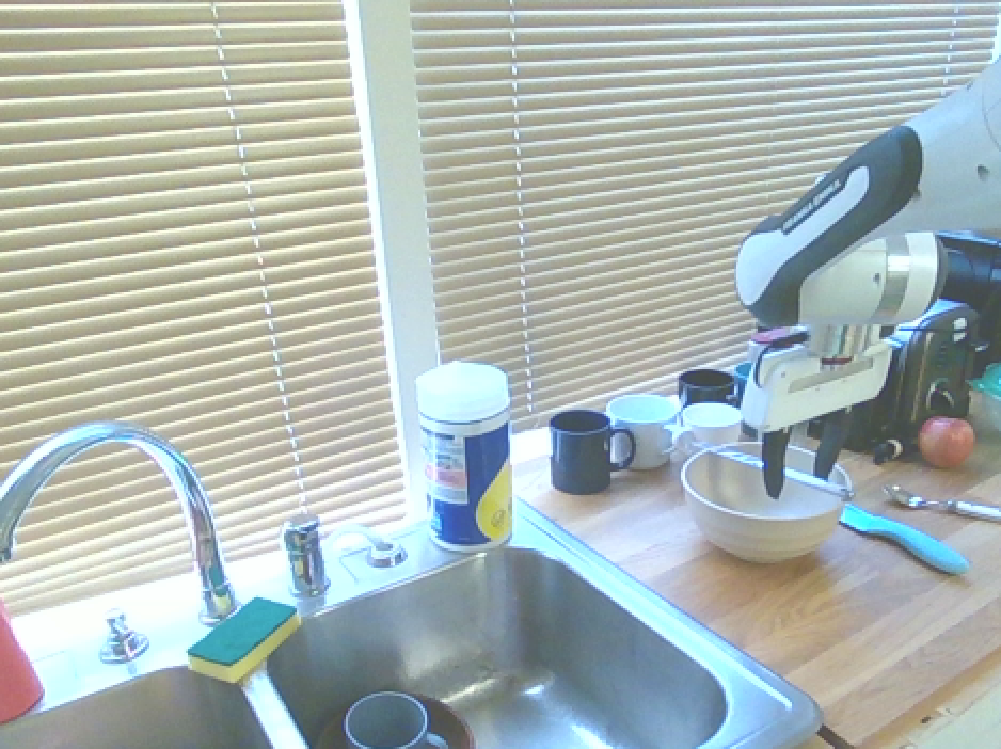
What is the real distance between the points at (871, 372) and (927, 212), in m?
0.386
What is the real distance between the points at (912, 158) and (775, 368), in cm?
30.2
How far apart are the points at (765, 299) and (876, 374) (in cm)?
27.8
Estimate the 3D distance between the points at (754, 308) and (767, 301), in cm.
1.8
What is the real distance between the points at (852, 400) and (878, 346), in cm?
6.5
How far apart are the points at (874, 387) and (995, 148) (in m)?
0.458
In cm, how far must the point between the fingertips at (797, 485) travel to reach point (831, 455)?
5.2
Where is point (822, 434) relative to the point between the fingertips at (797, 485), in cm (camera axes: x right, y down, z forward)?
3.0, -5.9, 0.2
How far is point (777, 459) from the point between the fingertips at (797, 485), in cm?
7.8
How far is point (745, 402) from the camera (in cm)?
86.1
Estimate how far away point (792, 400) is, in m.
0.862
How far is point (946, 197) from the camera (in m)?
0.549
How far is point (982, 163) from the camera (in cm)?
52.0
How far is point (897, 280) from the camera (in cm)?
71.7
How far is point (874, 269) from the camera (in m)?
0.715
